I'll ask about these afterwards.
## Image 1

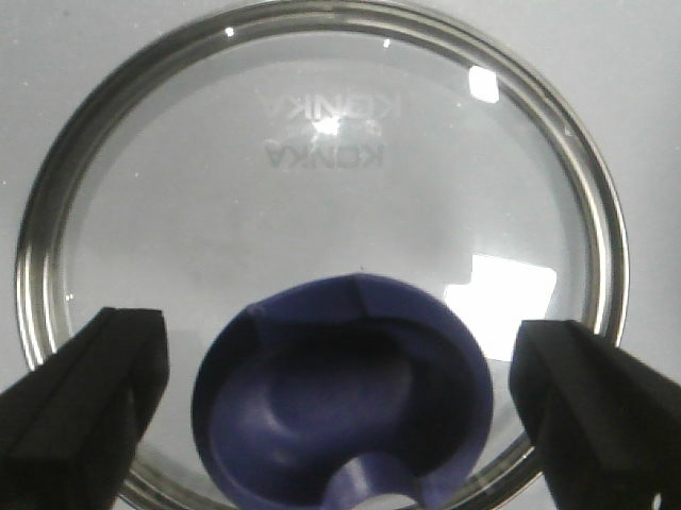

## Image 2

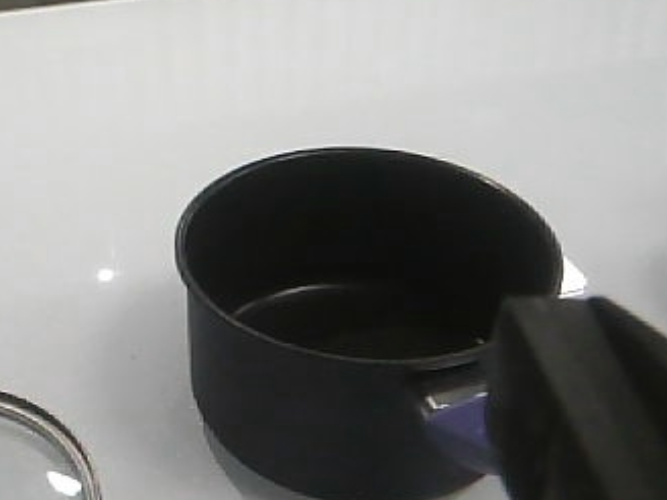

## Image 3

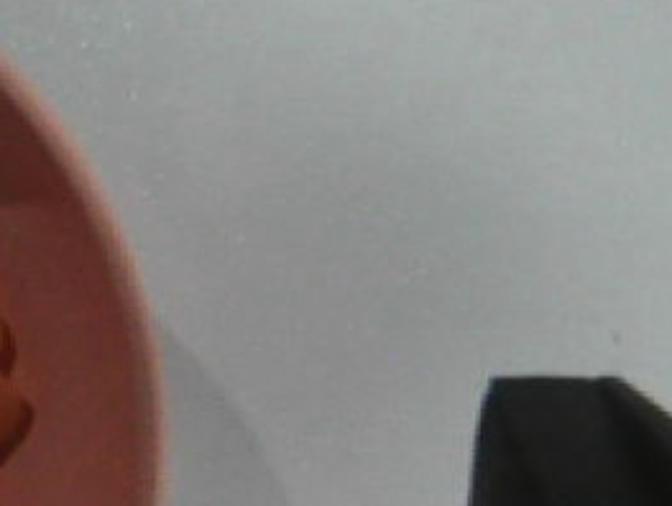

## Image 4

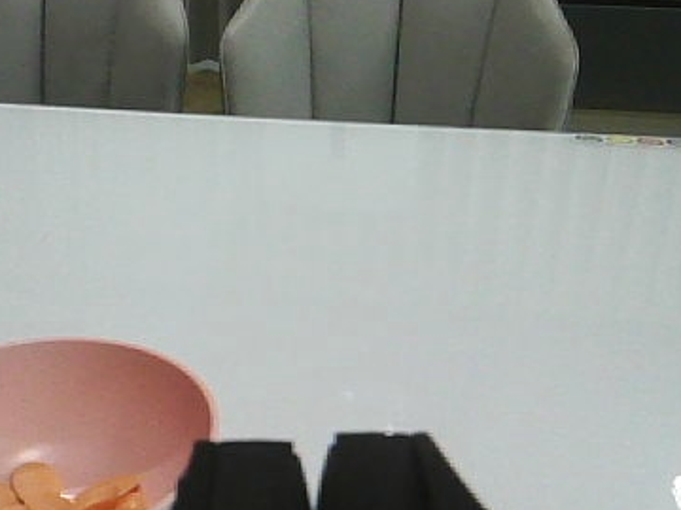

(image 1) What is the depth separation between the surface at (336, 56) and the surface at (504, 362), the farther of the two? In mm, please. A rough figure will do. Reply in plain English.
Depth difference is 28 mm.
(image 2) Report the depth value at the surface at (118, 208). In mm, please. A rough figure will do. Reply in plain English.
I'd estimate 627 mm.
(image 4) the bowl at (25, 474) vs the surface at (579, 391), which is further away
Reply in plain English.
The surface at (579, 391) is the farther one.
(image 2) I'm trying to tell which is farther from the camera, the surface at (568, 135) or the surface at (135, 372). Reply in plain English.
The surface at (568, 135) is deeper.
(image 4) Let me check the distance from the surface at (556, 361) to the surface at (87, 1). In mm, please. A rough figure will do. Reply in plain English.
The distance is about 1046 mm.
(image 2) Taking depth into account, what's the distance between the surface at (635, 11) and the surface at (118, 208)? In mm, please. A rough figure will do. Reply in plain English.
roughly 547 mm
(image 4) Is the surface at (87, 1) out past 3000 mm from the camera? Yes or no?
no
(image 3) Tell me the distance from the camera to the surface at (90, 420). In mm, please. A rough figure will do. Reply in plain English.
180 mm.
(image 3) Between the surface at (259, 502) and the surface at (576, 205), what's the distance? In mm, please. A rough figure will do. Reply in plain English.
Around 73 mm.
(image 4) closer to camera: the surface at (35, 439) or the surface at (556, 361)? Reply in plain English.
That's the surface at (35, 439).
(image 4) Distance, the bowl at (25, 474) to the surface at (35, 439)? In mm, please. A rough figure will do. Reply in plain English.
Straight line: 16 mm.
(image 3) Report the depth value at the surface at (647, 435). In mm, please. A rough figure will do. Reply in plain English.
The camera is 121 mm from the surface at (647, 435).
